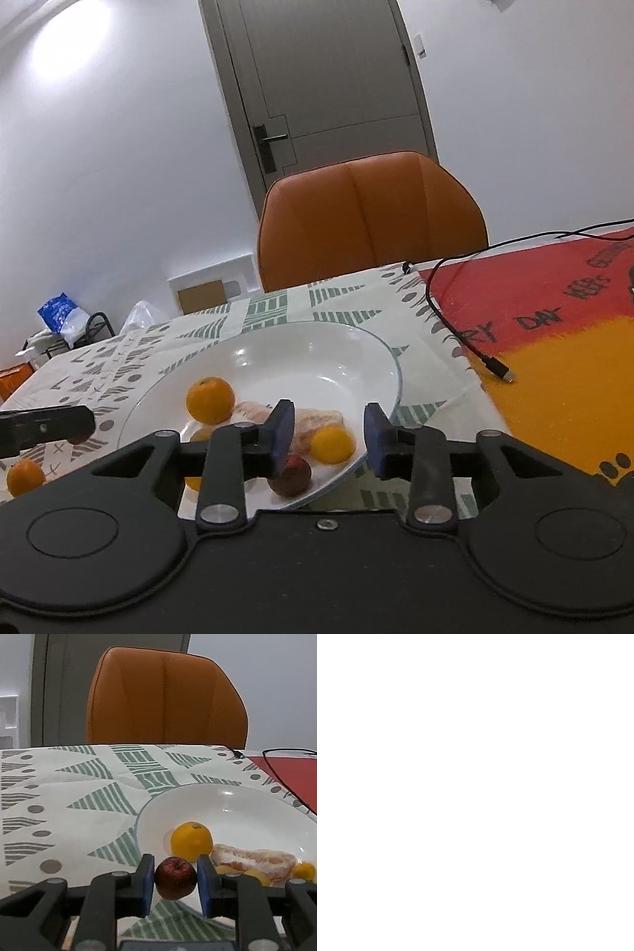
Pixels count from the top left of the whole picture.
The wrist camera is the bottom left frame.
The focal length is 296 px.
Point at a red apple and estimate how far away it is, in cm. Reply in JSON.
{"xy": [176, 877], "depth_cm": 13.0}
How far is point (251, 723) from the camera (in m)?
1.251
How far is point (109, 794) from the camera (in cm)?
34.9
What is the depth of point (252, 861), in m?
0.258
